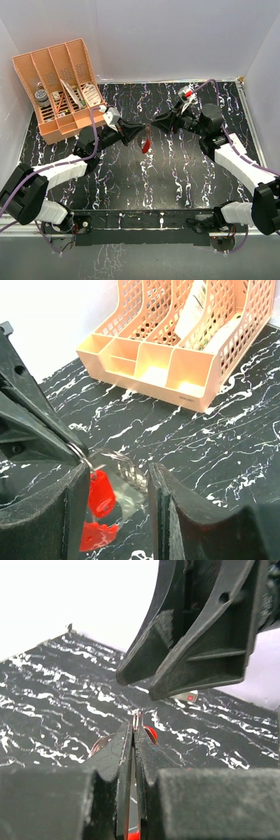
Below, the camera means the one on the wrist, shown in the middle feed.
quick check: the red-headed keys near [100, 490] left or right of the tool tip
Left
